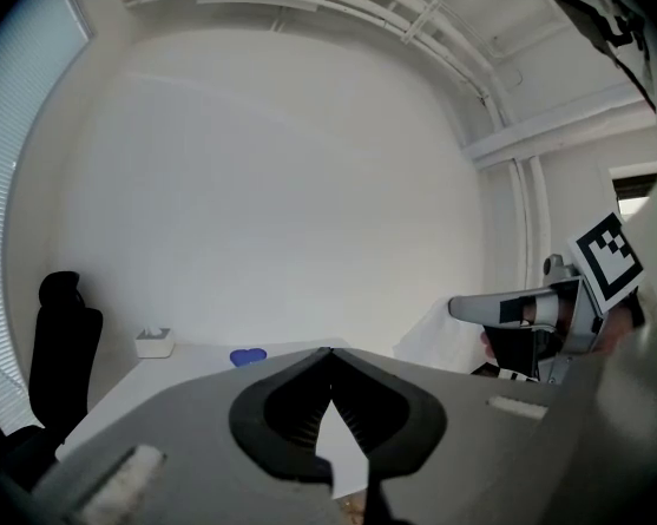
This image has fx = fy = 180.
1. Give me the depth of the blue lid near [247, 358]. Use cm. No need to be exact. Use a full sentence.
The z-distance from the camera to the blue lid near [247, 358] is 45 cm.
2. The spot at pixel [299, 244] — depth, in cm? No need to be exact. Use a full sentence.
The spot at pixel [299, 244] has a depth from the camera of 71 cm.
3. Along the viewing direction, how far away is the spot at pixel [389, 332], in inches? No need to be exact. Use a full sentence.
In this image, the depth of the spot at pixel [389, 332] is roughly 34 in.
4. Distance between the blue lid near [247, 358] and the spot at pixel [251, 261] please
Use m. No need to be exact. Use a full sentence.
The Euclidean distance from the blue lid near [247, 358] to the spot at pixel [251, 261] measures 0.35 m.
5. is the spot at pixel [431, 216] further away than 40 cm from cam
yes
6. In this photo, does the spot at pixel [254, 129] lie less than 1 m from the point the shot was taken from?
yes
